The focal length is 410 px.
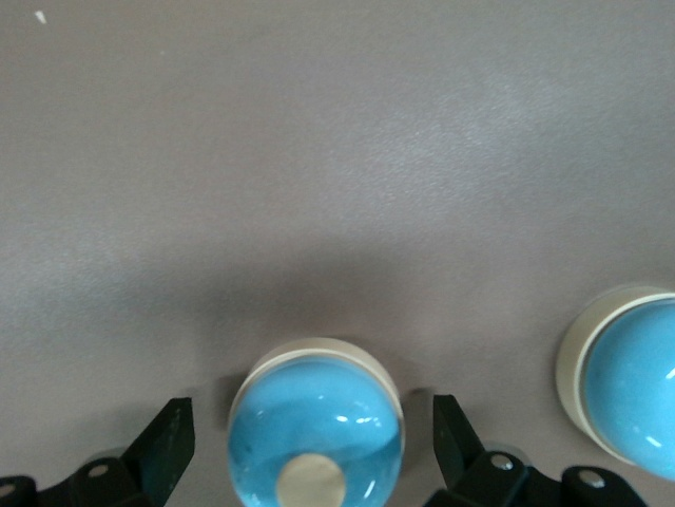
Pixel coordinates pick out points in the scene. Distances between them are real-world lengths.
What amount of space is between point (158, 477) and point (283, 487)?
0.125ft

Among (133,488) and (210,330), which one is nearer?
(133,488)

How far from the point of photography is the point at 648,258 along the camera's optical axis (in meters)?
0.15

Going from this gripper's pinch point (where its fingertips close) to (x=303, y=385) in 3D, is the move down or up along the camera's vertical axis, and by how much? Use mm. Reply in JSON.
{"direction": "up", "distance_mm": 20}

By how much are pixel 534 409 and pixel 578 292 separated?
0.05 metres

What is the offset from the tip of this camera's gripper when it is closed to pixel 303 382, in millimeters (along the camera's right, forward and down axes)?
(-1, -38, -20)

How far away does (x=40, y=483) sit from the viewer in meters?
0.16

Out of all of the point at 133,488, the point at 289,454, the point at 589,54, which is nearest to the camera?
the point at 133,488

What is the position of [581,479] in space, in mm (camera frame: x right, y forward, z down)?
(57, 95, 53)

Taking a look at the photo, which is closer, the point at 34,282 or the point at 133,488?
the point at 133,488

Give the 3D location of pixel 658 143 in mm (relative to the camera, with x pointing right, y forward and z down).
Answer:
(115, 145, -40)

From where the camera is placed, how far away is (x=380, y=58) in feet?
0.48

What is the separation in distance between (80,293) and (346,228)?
0.10m

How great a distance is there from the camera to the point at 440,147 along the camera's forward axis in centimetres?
14.8

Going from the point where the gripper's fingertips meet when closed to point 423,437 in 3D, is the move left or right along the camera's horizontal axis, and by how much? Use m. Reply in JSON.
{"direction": "right", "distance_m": 0.043}

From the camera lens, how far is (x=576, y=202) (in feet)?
0.49

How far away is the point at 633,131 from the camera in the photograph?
0.477ft

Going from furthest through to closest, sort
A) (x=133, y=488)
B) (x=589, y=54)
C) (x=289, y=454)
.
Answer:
(x=589, y=54)
(x=289, y=454)
(x=133, y=488)

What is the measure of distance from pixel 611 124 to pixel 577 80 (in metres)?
0.02

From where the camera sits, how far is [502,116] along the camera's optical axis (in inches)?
5.75

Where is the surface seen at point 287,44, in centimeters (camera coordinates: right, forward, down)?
(-1.9, 14.6, -7.6)

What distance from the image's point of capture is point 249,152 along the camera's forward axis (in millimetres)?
150

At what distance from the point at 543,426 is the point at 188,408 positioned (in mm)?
134

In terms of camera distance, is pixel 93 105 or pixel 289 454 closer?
pixel 289 454

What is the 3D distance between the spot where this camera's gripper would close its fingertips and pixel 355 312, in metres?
0.04

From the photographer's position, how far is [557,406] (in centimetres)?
15.5

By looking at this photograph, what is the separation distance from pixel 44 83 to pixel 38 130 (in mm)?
17
